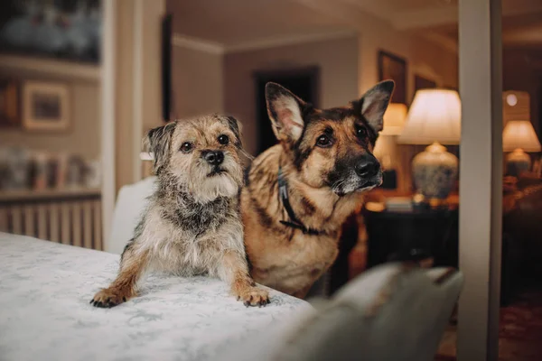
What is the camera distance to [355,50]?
5.50m

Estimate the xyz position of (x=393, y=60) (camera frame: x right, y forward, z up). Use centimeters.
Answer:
(141, 524, 139)

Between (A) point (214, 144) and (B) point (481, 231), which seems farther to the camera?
(B) point (481, 231)

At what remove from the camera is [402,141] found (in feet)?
8.63

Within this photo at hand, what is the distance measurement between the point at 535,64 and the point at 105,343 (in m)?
1.22

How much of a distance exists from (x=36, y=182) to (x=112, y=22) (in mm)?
925

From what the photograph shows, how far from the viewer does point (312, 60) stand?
19.8ft

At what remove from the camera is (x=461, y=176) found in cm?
116

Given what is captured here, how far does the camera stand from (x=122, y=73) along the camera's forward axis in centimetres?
221

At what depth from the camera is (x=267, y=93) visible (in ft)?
3.01

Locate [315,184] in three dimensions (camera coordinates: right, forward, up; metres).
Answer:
(0.09, 0.92, -0.01)

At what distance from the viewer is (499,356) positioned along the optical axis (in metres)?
1.20

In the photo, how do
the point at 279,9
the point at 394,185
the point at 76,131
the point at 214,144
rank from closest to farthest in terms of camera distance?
the point at 214,144 < the point at 76,131 < the point at 394,185 < the point at 279,9

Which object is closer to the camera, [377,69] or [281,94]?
[281,94]

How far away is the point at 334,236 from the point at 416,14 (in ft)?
16.1

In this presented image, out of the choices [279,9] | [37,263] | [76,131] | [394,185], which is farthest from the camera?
[279,9]

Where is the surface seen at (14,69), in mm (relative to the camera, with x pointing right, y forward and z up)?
(-1108, 1961, 483)

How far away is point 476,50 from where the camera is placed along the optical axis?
113 cm

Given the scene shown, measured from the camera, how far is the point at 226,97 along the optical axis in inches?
269

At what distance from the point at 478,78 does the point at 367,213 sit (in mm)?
2036

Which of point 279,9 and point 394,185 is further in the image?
point 279,9

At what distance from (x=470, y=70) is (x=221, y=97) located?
19.5 feet

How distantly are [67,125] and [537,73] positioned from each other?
6.92 feet
